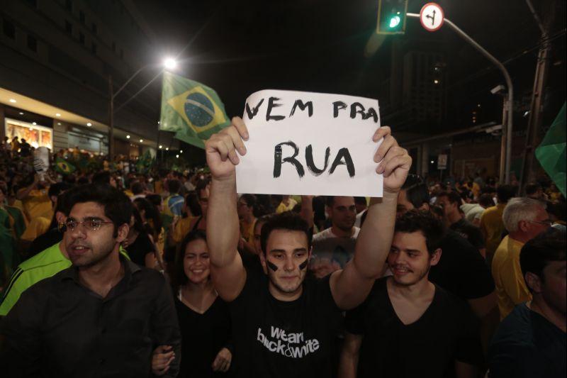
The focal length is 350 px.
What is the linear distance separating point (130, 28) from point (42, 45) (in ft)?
74.0

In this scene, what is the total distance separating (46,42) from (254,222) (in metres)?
26.2

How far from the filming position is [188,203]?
6.03 meters

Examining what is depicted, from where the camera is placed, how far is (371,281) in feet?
6.75

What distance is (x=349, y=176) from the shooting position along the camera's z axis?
5.90 ft

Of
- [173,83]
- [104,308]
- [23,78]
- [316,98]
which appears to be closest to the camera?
[316,98]

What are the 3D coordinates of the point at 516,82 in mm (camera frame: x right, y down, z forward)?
(18558, -8474, 28250)

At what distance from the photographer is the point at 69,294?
217 centimetres

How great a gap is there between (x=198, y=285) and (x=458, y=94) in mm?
41097

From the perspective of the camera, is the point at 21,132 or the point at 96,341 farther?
the point at 21,132

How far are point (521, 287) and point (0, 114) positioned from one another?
28.3 m

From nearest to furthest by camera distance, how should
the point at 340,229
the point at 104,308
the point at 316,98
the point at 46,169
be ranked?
the point at 316,98, the point at 104,308, the point at 340,229, the point at 46,169

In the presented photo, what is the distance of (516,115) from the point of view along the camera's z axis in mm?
28109

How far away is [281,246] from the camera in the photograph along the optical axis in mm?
2119

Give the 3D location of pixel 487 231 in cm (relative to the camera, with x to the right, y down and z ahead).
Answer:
(348, 72, 603)

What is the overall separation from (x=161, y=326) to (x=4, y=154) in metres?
15.5

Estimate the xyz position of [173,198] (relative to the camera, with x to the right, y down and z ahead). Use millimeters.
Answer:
(-2387, 216, 7727)

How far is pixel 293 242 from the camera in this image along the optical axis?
2.12 metres

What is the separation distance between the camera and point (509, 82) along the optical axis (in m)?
9.73

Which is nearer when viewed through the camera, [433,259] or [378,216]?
[378,216]

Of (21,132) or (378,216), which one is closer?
(378,216)

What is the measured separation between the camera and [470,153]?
33000 mm

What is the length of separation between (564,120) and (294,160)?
1127 millimetres
